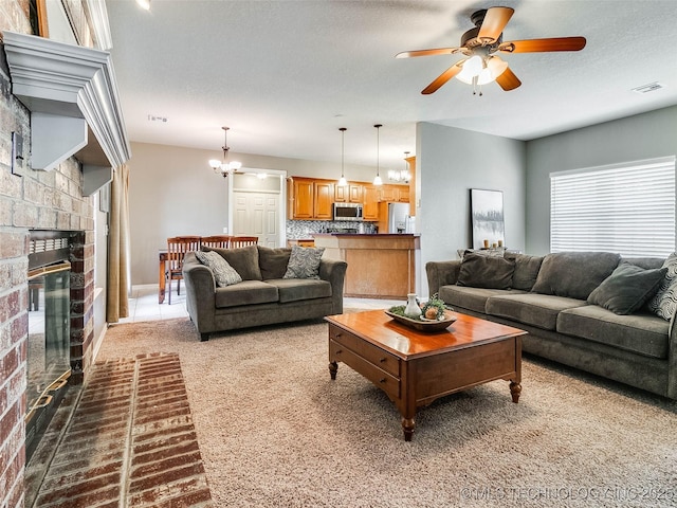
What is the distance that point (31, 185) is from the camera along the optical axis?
120 cm

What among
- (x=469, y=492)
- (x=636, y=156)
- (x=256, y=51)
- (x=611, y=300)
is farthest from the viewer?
(x=636, y=156)

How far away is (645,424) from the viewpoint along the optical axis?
181 cm

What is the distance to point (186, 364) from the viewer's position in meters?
2.63

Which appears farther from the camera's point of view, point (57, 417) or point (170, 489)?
point (57, 417)

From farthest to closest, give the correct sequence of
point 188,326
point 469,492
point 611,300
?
1. point 188,326
2. point 611,300
3. point 469,492

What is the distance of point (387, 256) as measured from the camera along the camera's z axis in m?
5.28

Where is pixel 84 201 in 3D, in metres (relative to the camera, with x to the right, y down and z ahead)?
(-1.65, -0.34, 2.23)

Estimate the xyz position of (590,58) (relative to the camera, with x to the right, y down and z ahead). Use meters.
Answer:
(2.40, -1.86, 3.27)

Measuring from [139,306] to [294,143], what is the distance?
3.74 m

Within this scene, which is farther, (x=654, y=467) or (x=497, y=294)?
(x=497, y=294)

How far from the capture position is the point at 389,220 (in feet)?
26.8

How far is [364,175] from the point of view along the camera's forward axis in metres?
8.50

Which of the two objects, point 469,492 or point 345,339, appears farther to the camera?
point 345,339

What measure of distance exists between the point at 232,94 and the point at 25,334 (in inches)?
144

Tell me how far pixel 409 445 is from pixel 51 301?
6.64ft

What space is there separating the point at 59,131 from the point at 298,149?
19.2 feet

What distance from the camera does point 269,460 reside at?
1519mm

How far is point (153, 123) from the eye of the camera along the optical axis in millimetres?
5152

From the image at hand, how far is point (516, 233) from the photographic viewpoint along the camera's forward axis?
251 inches

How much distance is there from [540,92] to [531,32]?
4.90 ft

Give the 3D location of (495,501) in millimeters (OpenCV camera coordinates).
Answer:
(589, 926, 1285)

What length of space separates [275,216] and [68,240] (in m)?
5.86
